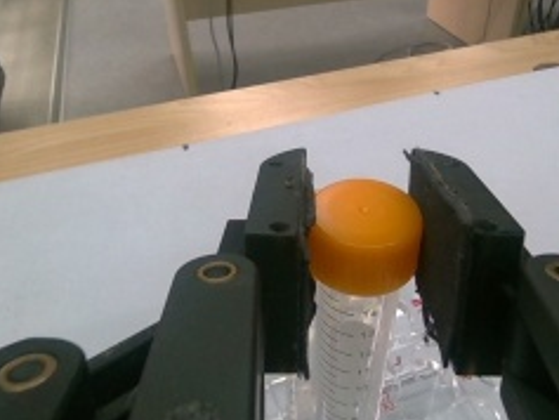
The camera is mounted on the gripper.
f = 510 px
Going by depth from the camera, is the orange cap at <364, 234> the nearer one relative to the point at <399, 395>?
Yes
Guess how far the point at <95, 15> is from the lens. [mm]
2441 mm
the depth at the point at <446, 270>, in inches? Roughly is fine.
3 in
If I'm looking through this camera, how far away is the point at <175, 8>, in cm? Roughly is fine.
144 cm
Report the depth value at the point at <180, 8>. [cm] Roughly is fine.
143 cm
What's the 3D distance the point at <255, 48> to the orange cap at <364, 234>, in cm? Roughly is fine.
206 cm
